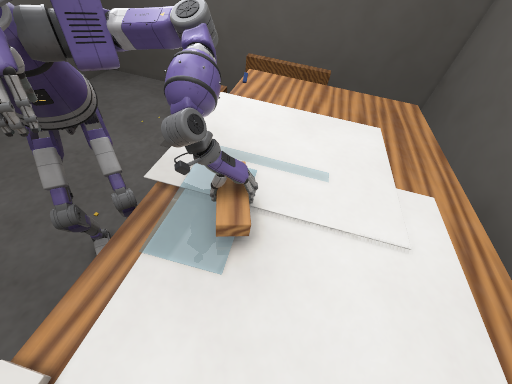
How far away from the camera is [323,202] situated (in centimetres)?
70.0

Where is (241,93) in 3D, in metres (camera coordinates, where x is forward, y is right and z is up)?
(1.164, -0.073, 0.495)

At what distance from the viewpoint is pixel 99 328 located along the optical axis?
0.425 meters

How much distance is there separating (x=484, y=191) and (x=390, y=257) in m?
1.300

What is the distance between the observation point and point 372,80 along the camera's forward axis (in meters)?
2.284

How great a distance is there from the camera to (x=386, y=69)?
2192 millimetres

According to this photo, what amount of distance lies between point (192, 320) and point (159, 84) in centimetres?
296.8

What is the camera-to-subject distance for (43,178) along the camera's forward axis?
2.873ft

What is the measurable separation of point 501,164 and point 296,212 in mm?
1467

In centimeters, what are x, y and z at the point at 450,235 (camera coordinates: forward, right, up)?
(68.1, 57.2, -12.8)

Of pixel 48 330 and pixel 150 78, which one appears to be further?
pixel 150 78

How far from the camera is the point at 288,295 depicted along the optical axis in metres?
0.505

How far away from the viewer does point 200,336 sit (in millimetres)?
435

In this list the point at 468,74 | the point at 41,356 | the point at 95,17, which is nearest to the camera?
the point at 41,356

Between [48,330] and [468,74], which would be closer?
[48,330]

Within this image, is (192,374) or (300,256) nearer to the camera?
(192,374)

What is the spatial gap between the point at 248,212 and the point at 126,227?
12.16 inches

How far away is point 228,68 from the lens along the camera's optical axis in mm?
2546

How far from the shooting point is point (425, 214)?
72.2 cm

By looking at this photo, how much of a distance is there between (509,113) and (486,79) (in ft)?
1.358

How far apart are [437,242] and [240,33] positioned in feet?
8.048

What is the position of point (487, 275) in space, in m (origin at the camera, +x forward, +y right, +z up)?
(0.602, 0.602, -0.217)

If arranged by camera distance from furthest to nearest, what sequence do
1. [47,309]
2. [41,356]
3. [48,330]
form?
[47,309]
[48,330]
[41,356]
